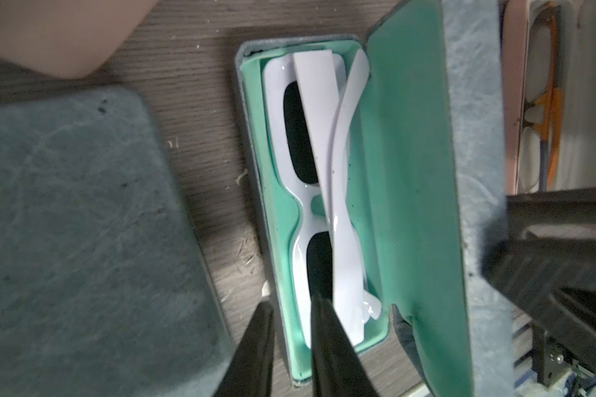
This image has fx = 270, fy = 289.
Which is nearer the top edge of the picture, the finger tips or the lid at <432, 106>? the lid at <432, 106>
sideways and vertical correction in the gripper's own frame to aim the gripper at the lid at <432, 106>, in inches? 1.9 in to the right, then 2.5 in up
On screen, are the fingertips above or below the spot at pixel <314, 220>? below
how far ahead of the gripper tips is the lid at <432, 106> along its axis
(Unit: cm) around 2.6 cm
